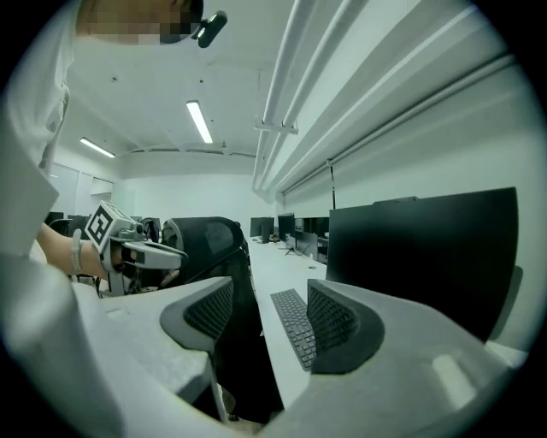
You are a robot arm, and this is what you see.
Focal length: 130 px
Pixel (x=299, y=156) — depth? 1.67m
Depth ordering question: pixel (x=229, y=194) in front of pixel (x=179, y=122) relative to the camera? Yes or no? no
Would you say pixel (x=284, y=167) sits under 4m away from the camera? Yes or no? yes
